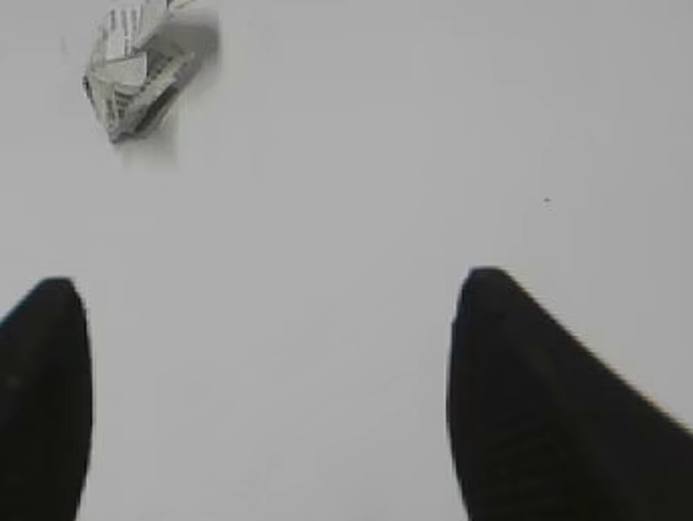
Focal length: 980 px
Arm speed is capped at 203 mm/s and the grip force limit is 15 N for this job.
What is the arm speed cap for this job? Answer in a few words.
203 mm/s

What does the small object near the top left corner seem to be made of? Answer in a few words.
Printed paper, like newspaper

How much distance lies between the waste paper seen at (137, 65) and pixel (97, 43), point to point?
2.8 centimetres

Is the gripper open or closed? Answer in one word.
Open

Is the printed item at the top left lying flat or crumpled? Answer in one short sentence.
It is crumpled.

